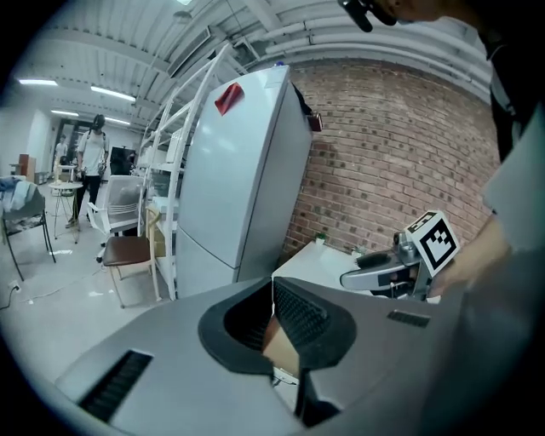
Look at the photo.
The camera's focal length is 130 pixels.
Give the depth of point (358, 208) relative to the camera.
75.4 cm

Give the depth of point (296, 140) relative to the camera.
60.7 cm

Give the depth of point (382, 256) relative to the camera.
18.9 cm

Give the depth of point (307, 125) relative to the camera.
67.9 cm

